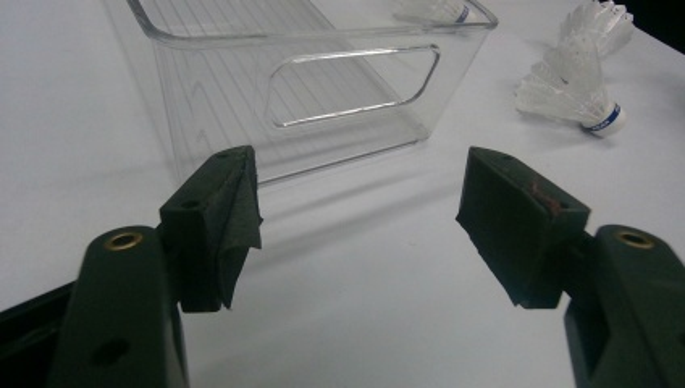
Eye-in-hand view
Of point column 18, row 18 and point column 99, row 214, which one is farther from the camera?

Point column 18, row 18.

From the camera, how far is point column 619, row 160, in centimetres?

27.5 cm.

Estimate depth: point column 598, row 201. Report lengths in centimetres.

23.5 cm.

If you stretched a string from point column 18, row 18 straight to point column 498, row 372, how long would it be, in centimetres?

31.0 cm.

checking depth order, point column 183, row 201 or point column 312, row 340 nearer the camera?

Point column 183, row 201.

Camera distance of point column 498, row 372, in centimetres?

14.4 cm.

